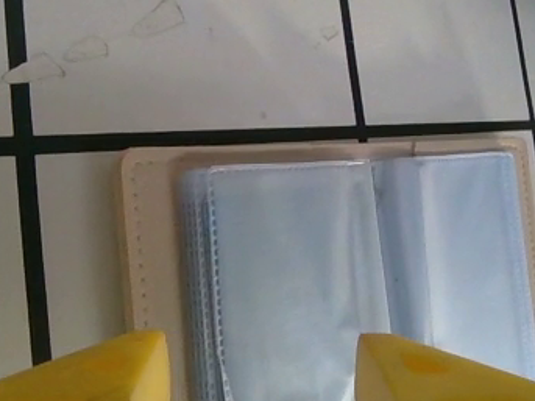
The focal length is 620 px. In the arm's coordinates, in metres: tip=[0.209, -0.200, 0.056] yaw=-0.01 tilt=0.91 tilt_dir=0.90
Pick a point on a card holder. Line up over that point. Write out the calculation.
Card holder: pixel (301, 275)
Where the gripper would land: (118, 336)
Gap right in the image ≈ 0.042 m
Gap up in the image ≈ 0.012 m
Image right, in the arm's axes = (cos(yaw), sin(yaw)) = (cos(-0.01), sin(-0.01)) = (1.000, -0.010)
Image up, in the arm's axes = (-sin(yaw), cos(yaw)) = (0.010, 1.000)
Move = gap right * image right + gap up * image up = 0.042 * (1.000, -0.010) + 0.012 * (0.010, 1.000) = (0.042, 0.012) m
Goal = tip + move = (0.209, -0.200) + (0.042, 0.012) = (0.251, -0.188) m
Length of the move = sqrt(0.042^2 + 0.012^2) = 0.044 m
Lined up before the move (within 0.02 m)? 0.044 >= 0.02, so no
